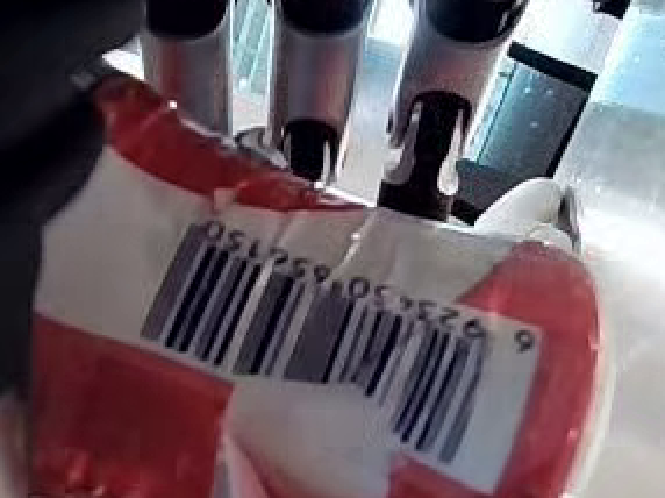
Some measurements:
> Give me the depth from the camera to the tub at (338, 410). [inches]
The camera is 3.5 in from the tub at (338, 410).
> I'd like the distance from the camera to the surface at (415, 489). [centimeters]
Maybe 8.7 cm.
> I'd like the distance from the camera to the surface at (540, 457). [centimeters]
Depth: 8.8 cm.
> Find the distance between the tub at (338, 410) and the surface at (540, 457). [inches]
Around 0.9 in, point to point.
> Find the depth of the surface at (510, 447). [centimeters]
That's 8.8 cm.
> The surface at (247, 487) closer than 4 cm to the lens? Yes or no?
No
